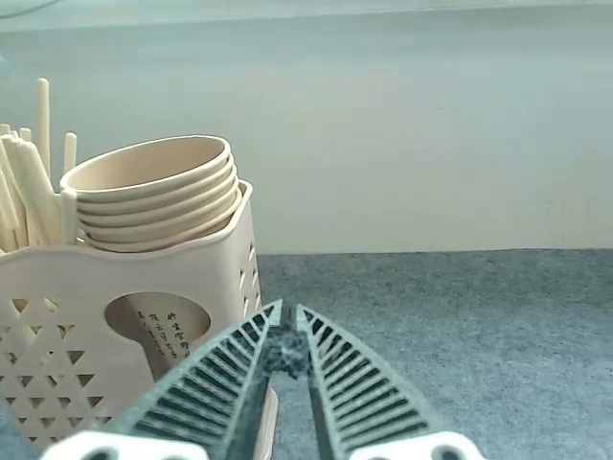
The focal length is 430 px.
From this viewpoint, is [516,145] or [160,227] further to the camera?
[516,145]

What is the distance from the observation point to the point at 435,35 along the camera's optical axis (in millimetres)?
383

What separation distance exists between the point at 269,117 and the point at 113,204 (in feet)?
0.912

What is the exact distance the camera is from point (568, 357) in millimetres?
324

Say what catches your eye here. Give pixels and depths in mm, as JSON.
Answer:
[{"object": "basket", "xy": [78, 335], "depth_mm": 204}]

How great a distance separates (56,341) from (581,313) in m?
0.386

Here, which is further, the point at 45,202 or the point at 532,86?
the point at 532,86

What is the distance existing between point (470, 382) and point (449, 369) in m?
0.018

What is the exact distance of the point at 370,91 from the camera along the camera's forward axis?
40.8 centimetres

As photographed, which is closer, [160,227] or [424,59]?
[160,227]

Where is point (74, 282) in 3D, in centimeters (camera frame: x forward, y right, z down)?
(18.8, -10.6, 2.2)

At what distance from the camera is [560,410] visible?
0.282 metres

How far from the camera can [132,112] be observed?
43.3cm

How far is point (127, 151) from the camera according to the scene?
225 millimetres

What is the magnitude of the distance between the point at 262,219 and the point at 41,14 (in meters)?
0.270

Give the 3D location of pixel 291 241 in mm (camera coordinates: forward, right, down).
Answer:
(485, -29, 13)

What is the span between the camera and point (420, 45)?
15.23 inches

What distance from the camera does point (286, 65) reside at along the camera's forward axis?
1.322 ft
